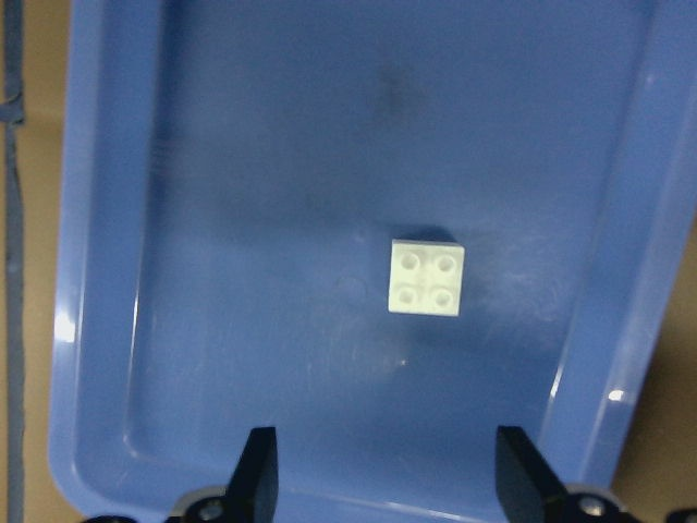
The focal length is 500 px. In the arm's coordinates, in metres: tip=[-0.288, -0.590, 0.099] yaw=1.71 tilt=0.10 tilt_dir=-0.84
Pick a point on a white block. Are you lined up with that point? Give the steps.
White block: at (427, 267)
Going straight down, the gripper lands at: (391, 341)
Gap right in the picture ≈ 0.017 m
Gap up in the picture ≈ 0.042 m
Picture right, in the arm's axes = (cos(yaw), sin(yaw)) = (cos(1.71), sin(1.71)) = (-0.139, 0.990)
Picture up, in the arm's axes = (-sin(yaw), cos(yaw)) = (-0.990, -0.139)
Move = gap right × picture right + gap up × picture up = 0.017 × (-0.139, 0.990) + 0.042 × (-0.990, -0.139) = (-0.044, 0.011) m
Goal = tip + move = (-0.288, -0.590) + (-0.044, 0.011) = (-0.332, -0.579) m
Length of the move = √((-0.044)² + 0.011²) = 0.045 m
Lined up (within 0.02 m)? 0.045 ≥ 0.02, so no
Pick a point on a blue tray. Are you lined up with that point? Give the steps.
Blue tray: at (255, 146)
Going straight down, the gripper lands at: (391, 341)
Gap right in the picture ≈ -0.068 m
Gap up in the picture ≈ 0.099 m
Picture right, in the arm's axes = (cos(yaw), sin(yaw)) = (cos(1.71), sin(1.71)) = (-0.139, 0.990)
Picture up, in the arm's axes = (-sin(yaw), cos(yaw)) = (-0.990, -0.139)
Move = gap right × picture right + gap up × picture up = -0.068 × (-0.139, 0.990) + 0.099 × (-0.990, -0.139) = (-0.089, -0.081) m
Goal = tip + move = (-0.288, -0.590) + (-0.089, -0.081) = (-0.377, -0.671) m
Length of the move = √((-0.089)² + (-0.081)²) = 0.120 m
Lined up (within 0.02 m)? 0.120 ≥ 0.02, so no
